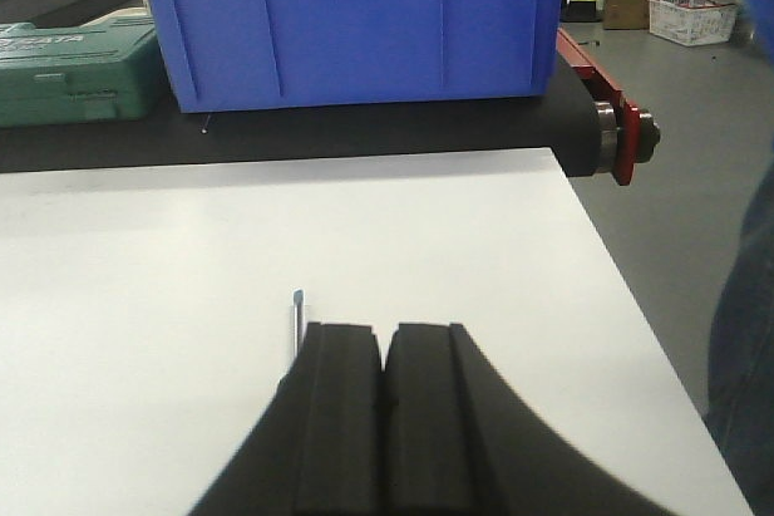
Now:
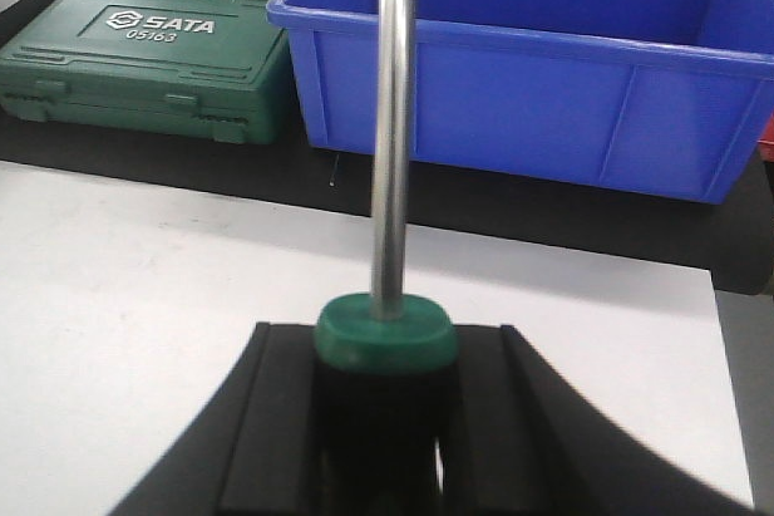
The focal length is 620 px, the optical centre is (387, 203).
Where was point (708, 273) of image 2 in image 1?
[549, 149]
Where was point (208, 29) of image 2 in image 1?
[78, 39]
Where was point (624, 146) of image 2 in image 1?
[454, 50]
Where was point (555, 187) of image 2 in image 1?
[409, 109]
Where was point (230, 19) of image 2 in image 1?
[99, 33]
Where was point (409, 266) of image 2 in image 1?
[284, 182]
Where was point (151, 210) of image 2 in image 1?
[21, 186]
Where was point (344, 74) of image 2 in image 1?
[202, 24]
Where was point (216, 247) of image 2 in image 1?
[89, 198]
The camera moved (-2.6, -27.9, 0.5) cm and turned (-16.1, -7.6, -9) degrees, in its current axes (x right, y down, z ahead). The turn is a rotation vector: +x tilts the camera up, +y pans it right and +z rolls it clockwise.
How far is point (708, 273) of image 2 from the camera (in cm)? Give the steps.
In image 1: (549, 149)
Lens distortion: small
Corrected for the turn = (549, 149) rotated by (16.1, 7.6, 9) degrees = (676, -6)
Parallax in y = -6 - 273 = -279 px
Pixels from centre = -6 - 203 = -209 px
Depth = (focal length * move down - pixels from centre * move ahead) / parallax = (620 * (-27.9) - (-209) * 0.5) / (-279) = (-17298 - (-104.5)) / (-279) = -17193.5 / (-279) = 61.6 cm
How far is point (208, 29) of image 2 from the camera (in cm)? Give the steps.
In image 1: (78, 39)
Lens distortion: small
Corrected for the turn = (78, 39) rotated by (16.1, 7.6, 9) degrees = (187, -198)
Parallax in y = -198 - 29 = -227 px
Pixels from centre = -198 - 203 = -401 px
Depth = (focal length * move down - pixels from centre * move ahead) / parallax = (620 * (-27.9) - (-401) * 0.5) / (-227) = (-17298 - (-200.5)) / (-227) = -17097.5 / (-227) = 75.3 cm
